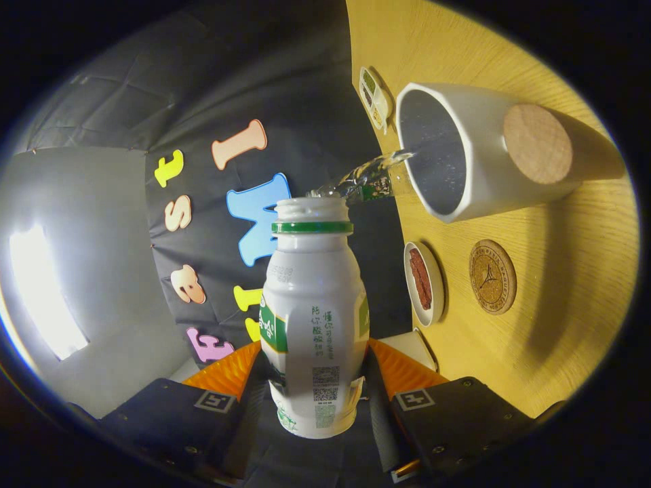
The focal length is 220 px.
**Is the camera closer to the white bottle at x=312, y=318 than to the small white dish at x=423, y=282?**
yes

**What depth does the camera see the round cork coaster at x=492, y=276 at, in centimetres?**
~18.3 centimetres

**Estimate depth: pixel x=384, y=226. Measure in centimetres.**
~72.8 centimetres

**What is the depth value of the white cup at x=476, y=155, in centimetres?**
~5.6 centimetres

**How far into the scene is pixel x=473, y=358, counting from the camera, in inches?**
~8.4 inches

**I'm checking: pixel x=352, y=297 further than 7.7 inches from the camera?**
no

